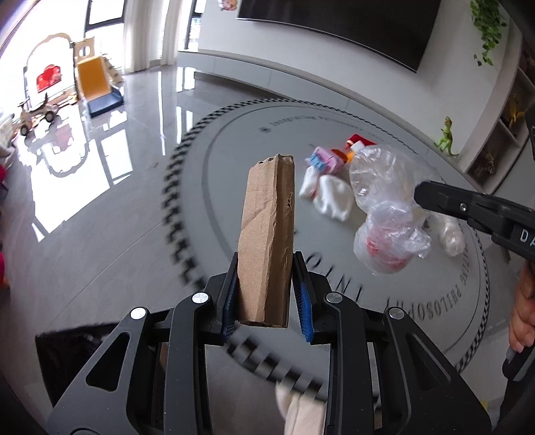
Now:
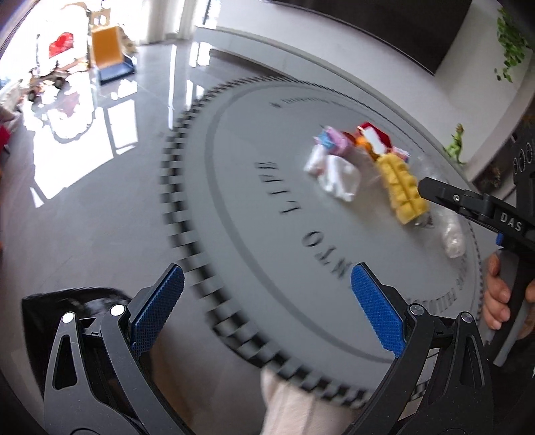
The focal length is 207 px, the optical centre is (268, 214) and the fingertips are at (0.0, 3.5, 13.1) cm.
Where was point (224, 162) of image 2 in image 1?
[221, 194]
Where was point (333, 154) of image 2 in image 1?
[325, 174]
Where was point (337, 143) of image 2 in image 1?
[328, 162]
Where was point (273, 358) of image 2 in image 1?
[286, 375]
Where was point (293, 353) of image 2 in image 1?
[304, 368]
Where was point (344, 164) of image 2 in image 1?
[337, 183]
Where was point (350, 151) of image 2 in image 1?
[341, 169]
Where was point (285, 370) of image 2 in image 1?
[299, 385]
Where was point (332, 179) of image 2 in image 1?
[326, 200]
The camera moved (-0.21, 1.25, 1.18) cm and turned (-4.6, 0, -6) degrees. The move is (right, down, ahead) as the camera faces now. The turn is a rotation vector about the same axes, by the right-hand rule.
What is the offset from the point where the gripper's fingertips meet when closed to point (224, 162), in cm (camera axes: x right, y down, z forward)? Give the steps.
Match in image 1: (221, 194)
Lens distortion: too large to triangulate
Estimated depth ≈ 23.7 cm
Right of the camera ≈ -5.3 cm
Down from the camera ≈ -6.1 cm
From the fingertips = (right, down, depth) - fingertips = (-5.3, -6.1, 23.7) - (0.0, 3.5, 13.1) = (-5.3, -9.6, 10.6) cm
Between the fingers? no
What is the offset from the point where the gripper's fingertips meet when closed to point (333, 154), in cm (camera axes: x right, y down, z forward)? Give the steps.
Match in image 1: (325, 174)
Lens distortion: small
Corrected for the turn = (325, 174) rotated by (4.6, 0, 6) degrees = (331, 163)
Shift in y = 163 - 154 = 9 px, too small to triangulate
Estimated depth ≈ 29.1 cm
Right of the camera ≈ 9.7 cm
Down from the camera ≈ -8.9 cm
From the fingertips = (right, down, depth) - fingertips = (9.7, -8.9, 29.1) - (0.0, 3.5, 13.1) = (9.7, -12.4, 16.0) cm
Between the fingers? no
